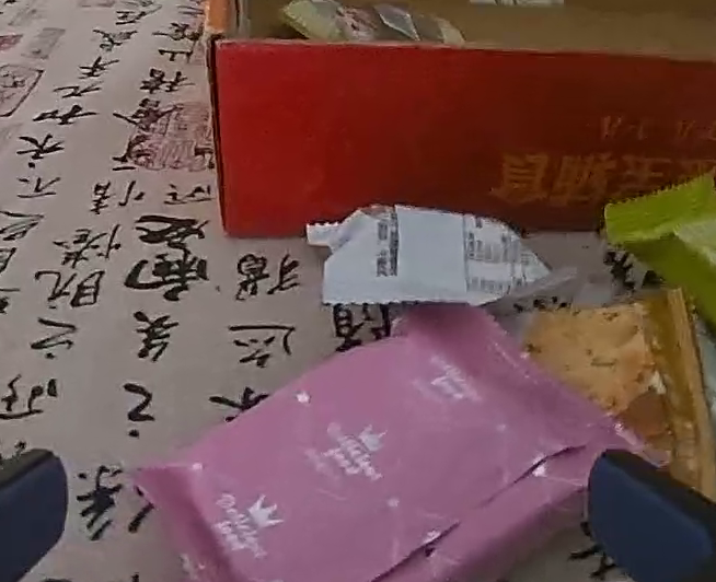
point <270, 573> depth estimate (cm) = 15
camera depth of point <169, 125> (cm) = 32
point <703, 244> depth estimate (cm) = 21
3D dist point <79, 351> to point <577, 68> (cm) = 17
distance camera to point <79, 351> (cm) = 22
real distance point <607, 176> to point <270, 573> (cm) = 17
camera-to-point <680, 513> distance (cm) = 11
point <607, 176> depth (from camera) (cm) = 26
